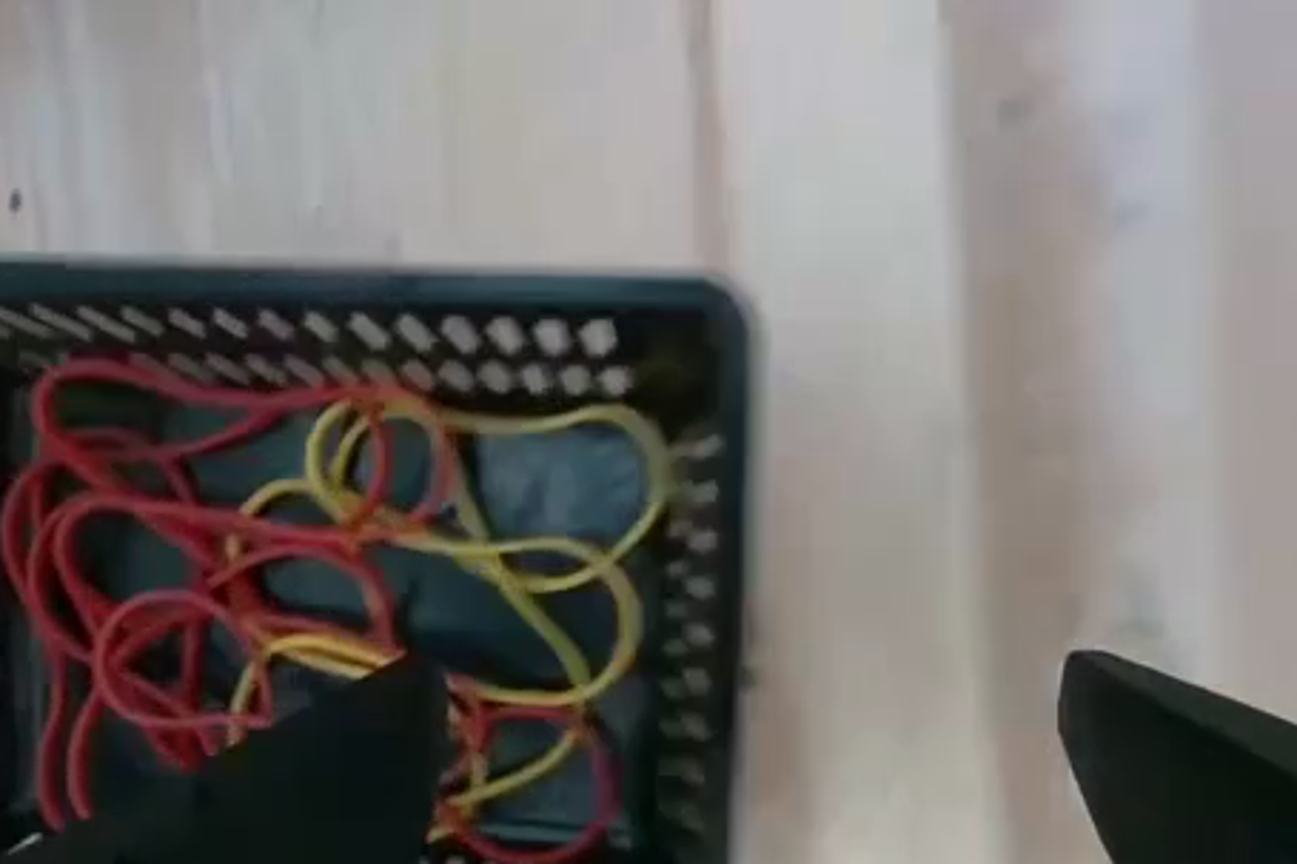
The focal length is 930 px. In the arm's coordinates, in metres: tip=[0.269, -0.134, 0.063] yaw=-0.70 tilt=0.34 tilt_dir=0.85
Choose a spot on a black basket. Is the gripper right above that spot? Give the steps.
Black basket: pixel (716, 571)
Spot straight below the gripper: (732, 647)
Offset right in the picture ≈ -0.002 m
Offset up in the picture ≈ 0.012 m
Picture right, in the arm's axes = (cos(yaw), sin(yaw)) = (cos(-0.70), sin(-0.70)) = (0.765, -0.644)
Picture up, in the arm's axes = (-sin(yaw), cos(yaw)) = (0.644, 0.765)
Move = offset right · picture right + offset up · picture up = -0.002 · (0.765, -0.644) + 0.012 · (0.644, 0.765) = (0.006, 0.010) m
Target = tip + move = (0.269, -0.134) + (0.006, 0.010) = (0.275, -0.124) m
Distance to move = √(0.006² + 0.010²) = 0.012 m
Lined up (within 0.02 m)? 0.012 < 0.02, so yes
